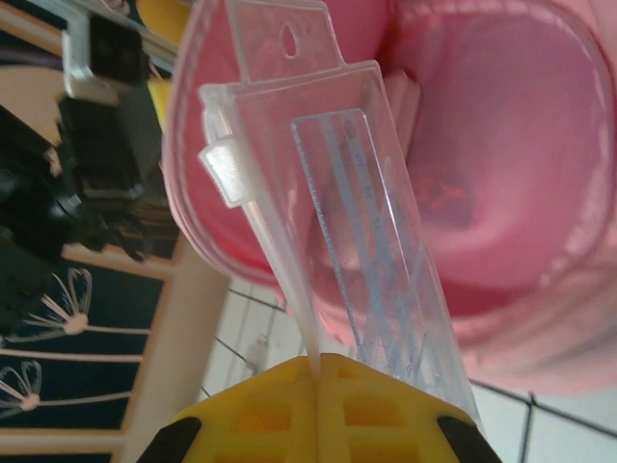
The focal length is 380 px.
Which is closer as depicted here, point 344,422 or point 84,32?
point 344,422

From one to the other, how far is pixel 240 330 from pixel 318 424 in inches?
25.61

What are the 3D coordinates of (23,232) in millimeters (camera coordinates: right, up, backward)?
(-211, 2, -279)

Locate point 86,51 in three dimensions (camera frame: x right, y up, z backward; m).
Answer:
(-0.145, 0.120, -0.246)

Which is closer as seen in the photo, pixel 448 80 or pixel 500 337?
pixel 500 337

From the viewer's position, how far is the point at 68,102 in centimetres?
23.6

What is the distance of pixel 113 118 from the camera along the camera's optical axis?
0.247m

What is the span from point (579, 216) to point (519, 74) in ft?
0.359

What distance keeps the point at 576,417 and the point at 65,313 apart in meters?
0.771

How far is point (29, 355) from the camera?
2.199ft

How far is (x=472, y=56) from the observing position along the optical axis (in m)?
0.289

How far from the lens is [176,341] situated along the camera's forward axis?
2.617ft

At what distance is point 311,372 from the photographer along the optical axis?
7.9 cm

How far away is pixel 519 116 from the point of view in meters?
0.258

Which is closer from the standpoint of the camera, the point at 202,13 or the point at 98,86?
the point at 202,13

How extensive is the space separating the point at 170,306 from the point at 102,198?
0.592m

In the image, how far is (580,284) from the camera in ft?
0.639
